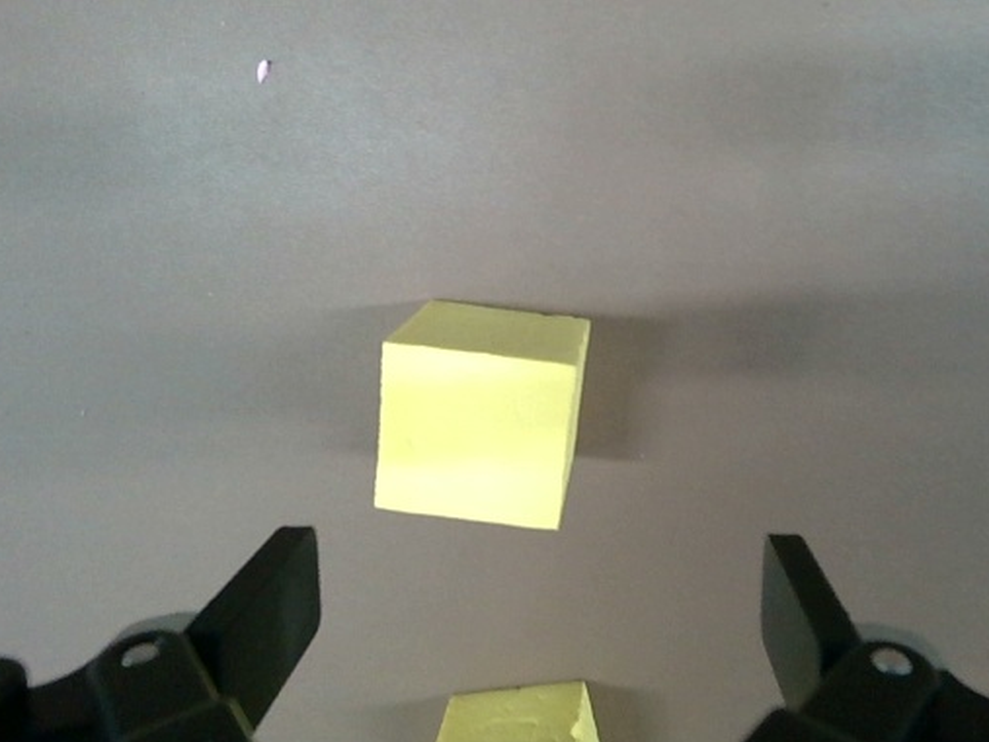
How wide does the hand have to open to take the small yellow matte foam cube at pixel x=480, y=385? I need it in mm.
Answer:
Side to side, the width of the small yellow matte foam cube at pixel x=480, y=385 is about 65 millimeters.
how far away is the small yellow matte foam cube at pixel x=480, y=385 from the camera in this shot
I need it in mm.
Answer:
The small yellow matte foam cube at pixel x=480, y=385 lies at roughly 246 millimeters from the camera.
